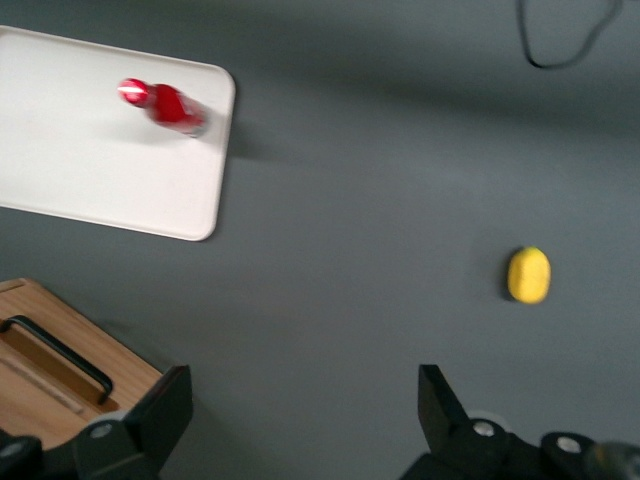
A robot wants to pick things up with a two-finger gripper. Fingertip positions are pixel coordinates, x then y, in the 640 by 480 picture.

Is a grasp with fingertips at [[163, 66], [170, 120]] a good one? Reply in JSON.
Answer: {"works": false, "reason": "slips"}

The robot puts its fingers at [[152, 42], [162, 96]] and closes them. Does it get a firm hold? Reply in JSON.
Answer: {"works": false, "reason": "finger_hits_object"}

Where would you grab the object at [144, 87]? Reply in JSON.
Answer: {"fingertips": [[122, 113], [166, 76]]}

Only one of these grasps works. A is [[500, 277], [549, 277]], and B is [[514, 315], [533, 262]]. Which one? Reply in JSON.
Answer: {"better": "A", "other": "finger_hits_object"}

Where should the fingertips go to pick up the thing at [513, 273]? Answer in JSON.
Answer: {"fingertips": [[500, 266], [551, 272]]}

